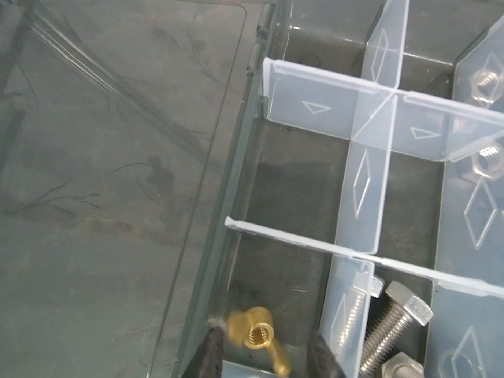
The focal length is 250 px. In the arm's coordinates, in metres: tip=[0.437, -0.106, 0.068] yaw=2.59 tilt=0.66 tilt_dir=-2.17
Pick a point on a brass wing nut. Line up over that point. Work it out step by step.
Brass wing nut: pixel (257, 336)
Going straight down, the gripper lands at: (260, 312)
Error right in the image ~ -0.002 m
Error up in the image ~ -0.012 m
Image right, in the arm's axes = (cos(yaw), sin(yaw)) = (cos(2.59), sin(2.59)) = (-0.852, 0.524)
Image up, in the arm's axes = (-sin(yaw), cos(yaw)) = (-0.524, -0.852)
Move = error right * image right + error up * image up = -0.002 * (-0.852, 0.524) + (-0.012) * (-0.524, -0.852) = (0.008, 0.009) m
New position = tip + move = (0.437, -0.106) + (0.008, 0.009) = (0.445, -0.097) m
Length of the move = sqrt(0.008**2 + 0.009**2) = 0.012 m
Lined up before moving (within 0.02 m)? 0.012 < 0.02, so yes
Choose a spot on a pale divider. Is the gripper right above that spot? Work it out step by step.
Pale divider: pixel (347, 317)
Going straight down, the gripper lands at: (260, 312)
Error right in the image ~ 0.039 m
Error up in the image ~ 0.004 m
Image right, in the arm's axes = (cos(yaw), sin(yaw)) = (cos(2.59), sin(2.59)) = (-0.852, 0.524)
Image up, in the arm's axes = (-sin(yaw), cos(yaw)) = (-0.524, -0.852)
Move = error right * image right + error up * image up = 0.039 * (-0.852, 0.524) + 0.004 * (-0.524, -0.852) = (-0.035, 0.017) m
New position = tip + move = (0.437, -0.106) + (-0.035, 0.017) = (0.402, -0.089) m
Length of the move = sqrt((-0.035)**2 + 0.017**2) = 0.039 m
Lined up (within 0.02 m)? 0.039 >= 0.02, so no
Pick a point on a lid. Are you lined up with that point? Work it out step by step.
Lid: pixel (76, 174)
Going straight down, the gripper lands at: (260, 312)
Error right in the image ~ -0.119 m
Error up in the image ~ 0.077 m
Image right, in the arm's axes = (cos(yaw), sin(yaw)) = (cos(2.59), sin(2.59)) = (-0.852, 0.524)
Image up, in the arm's axes = (-sin(yaw), cos(yaw)) = (-0.524, -0.852)
Move = error right * image right + error up * image up = -0.119 * (-0.852, 0.524) + 0.077 * (-0.524, -0.852) = (0.061, -0.128) m
New position = tip + move = (0.437, -0.106) + (0.061, -0.128) = (0.498, -0.234) m
Length of the move = sqrt(0.061**2 + (-0.128)**2) = 0.142 m
Lined up (within 0.02 m)? 0.142 >= 0.02, so no
